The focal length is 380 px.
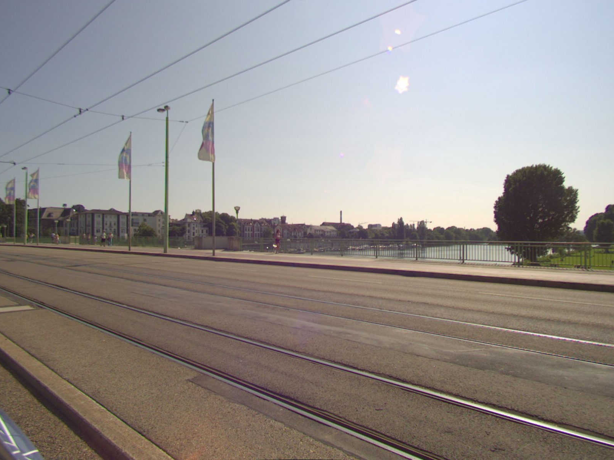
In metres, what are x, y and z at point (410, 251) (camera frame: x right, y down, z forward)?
(5.62, 1.11, 20.78)

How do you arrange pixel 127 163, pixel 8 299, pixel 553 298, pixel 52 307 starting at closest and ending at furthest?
pixel 52 307
pixel 8 299
pixel 553 298
pixel 127 163

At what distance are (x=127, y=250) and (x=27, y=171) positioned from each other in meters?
30.9

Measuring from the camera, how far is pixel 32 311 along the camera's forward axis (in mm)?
6783

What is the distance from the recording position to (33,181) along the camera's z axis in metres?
49.5

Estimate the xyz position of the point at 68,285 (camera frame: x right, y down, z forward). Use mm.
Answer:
(-6489, 1478, 10343)

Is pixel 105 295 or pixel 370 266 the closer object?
pixel 105 295

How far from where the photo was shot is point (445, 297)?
9333mm

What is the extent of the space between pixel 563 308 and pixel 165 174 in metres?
26.5

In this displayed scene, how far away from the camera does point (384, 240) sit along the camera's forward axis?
21777 millimetres

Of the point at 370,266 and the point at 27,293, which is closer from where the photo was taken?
the point at 27,293

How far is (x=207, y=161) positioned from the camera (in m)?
23.9

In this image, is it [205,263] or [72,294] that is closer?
[72,294]

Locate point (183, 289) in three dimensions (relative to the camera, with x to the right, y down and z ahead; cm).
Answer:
(-315, 149, 975)

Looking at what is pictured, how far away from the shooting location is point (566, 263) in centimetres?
1620

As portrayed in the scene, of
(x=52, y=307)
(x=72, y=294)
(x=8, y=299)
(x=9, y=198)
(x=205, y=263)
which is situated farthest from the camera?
(x=9, y=198)

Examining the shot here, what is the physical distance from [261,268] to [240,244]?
1256 centimetres

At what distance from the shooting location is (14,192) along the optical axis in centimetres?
5758

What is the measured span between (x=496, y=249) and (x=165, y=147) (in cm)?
2327

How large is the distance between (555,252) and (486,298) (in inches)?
375

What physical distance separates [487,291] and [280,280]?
6159mm

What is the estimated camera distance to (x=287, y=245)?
87.8ft

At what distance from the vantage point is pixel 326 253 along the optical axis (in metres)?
24.6
